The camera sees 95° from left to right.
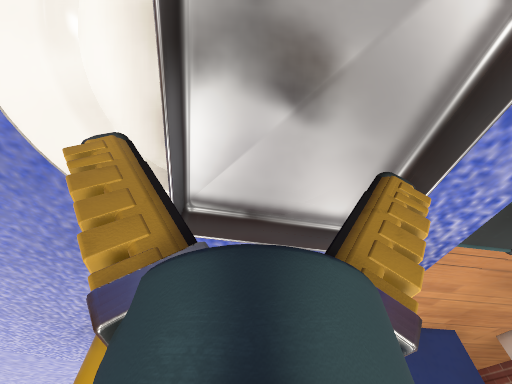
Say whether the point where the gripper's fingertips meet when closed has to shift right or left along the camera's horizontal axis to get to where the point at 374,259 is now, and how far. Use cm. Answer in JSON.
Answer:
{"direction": "right", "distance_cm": 3.6}

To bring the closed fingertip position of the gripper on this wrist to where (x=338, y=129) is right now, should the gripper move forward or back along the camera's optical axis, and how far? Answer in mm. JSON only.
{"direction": "forward", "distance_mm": 25}

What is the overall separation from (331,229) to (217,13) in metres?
0.170

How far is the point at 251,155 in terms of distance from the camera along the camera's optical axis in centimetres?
15.6

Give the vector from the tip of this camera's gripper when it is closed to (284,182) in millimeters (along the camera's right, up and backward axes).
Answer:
(21, 0, -54)

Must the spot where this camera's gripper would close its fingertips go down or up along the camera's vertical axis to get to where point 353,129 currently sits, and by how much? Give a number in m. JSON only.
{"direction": "up", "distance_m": 0.032}

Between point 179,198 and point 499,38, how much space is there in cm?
19.4

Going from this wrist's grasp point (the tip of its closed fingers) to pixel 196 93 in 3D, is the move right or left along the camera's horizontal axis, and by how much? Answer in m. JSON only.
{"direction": "left", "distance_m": 0.033}

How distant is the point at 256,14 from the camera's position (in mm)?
106

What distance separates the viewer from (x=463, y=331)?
2.601 m

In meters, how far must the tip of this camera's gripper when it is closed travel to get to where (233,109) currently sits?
0.046

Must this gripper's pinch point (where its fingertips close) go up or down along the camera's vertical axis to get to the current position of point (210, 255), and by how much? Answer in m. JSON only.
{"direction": "down", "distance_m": 0.019}

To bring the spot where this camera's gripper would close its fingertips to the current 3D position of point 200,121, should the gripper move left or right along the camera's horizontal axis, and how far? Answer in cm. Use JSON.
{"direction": "left", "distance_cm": 3.3}

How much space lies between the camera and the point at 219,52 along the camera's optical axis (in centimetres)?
11.6

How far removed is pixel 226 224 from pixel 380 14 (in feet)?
0.511

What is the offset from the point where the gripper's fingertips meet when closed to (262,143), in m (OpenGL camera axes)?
(0.004, 0.024, -0.032)

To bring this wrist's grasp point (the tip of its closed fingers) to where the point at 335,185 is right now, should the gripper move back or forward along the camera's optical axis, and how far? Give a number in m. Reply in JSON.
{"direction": "forward", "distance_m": 0.055}

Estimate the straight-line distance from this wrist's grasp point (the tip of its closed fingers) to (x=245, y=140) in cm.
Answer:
4.1

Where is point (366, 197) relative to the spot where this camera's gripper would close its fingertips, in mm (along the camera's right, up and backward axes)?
(46, -9, 21)

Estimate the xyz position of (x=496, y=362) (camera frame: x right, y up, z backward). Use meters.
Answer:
(3.547, -2.515, -3.455)
